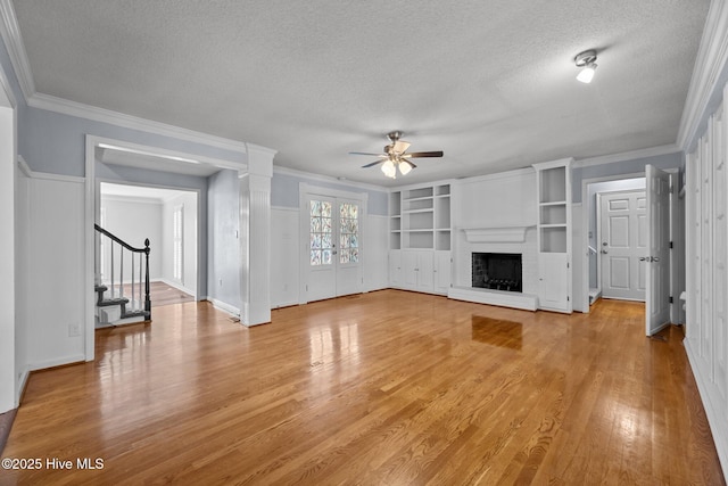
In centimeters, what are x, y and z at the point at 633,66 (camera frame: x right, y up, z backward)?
(201, 132, -236)

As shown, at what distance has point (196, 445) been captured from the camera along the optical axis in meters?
1.82

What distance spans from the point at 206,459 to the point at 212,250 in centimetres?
494

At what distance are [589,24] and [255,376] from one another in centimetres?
349

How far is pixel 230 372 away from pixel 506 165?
204 inches

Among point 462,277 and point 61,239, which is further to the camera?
point 462,277

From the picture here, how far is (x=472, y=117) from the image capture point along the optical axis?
335cm

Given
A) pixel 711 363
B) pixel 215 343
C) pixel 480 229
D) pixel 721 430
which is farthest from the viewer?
pixel 480 229

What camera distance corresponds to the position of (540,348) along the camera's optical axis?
134 inches

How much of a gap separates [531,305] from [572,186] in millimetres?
2045

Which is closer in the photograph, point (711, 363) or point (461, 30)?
point (461, 30)

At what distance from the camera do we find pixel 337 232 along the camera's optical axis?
6.63 m

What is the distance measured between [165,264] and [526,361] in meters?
9.31

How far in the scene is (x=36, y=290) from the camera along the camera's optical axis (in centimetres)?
284

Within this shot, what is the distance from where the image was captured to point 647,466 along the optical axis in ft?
5.42

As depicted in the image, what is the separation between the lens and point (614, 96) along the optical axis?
2859 millimetres

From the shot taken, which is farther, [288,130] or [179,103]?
[288,130]

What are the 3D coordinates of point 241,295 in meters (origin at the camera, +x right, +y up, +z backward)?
(-1.76, -0.75, -4.55)

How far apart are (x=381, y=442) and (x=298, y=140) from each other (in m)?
3.50

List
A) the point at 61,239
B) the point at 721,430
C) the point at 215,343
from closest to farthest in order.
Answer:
the point at 721,430, the point at 61,239, the point at 215,343

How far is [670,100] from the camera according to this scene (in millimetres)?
2945

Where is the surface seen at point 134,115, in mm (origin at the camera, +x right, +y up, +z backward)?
(-2401, 1335, -3311)

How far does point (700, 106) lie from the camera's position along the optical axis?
2.54 m
